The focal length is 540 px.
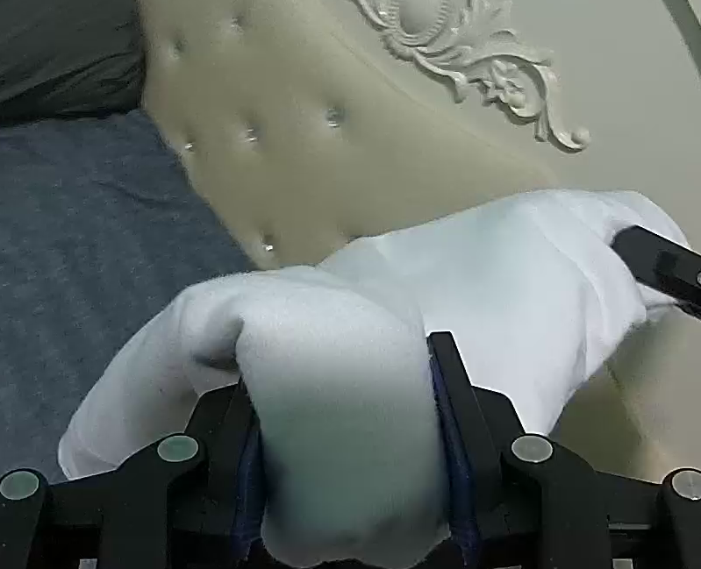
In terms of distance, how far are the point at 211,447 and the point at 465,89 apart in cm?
42.3

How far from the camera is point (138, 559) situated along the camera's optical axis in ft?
0.204

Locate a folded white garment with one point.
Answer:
[482,288]

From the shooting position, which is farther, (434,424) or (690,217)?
(690,217)

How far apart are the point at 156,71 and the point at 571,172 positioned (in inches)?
22.66

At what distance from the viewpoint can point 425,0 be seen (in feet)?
1.439

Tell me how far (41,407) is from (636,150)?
58.8 centimetres

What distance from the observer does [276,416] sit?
99 mm

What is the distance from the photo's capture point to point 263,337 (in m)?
0.101

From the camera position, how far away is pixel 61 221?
1.947 feet

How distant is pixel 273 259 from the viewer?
63.6cm

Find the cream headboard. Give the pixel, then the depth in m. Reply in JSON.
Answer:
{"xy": [351, 96], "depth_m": 0.506}

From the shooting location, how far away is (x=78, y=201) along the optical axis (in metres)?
0.619

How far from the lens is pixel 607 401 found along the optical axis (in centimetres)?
44.5

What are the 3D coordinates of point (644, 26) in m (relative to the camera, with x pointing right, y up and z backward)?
(0.230, 0.191, -0.338)

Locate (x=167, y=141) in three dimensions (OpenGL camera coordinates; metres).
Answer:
(-0.261, 0.197, -0.715)

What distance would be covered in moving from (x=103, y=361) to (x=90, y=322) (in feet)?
0.164

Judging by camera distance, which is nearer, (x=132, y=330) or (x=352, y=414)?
(x=352, y=414)

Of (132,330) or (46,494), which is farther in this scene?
(132,330)
